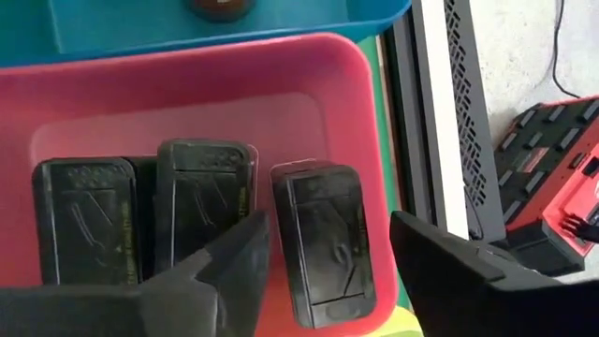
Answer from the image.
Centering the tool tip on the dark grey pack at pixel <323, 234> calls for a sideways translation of 0.3 centimetres left.
